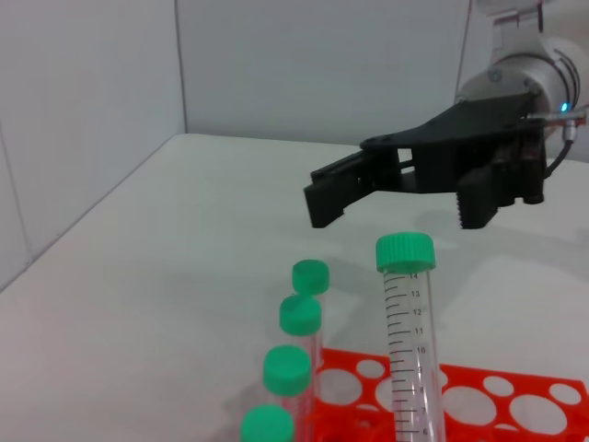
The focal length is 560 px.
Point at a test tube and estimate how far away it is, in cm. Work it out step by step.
Pixel: (267, 423)
Opposite edges: (242, 423), (293, 423)
Apparent size = 293 − 242 = 51 px
Physical size ≈ 1.9 cm
Distance from the camera = focal length × physical size ÷ apparent size = 560 × 1.9 ÷ 51 = 20.9 cm
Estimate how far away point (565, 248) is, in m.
0.561
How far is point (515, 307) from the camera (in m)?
0.476
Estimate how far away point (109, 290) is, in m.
0.484
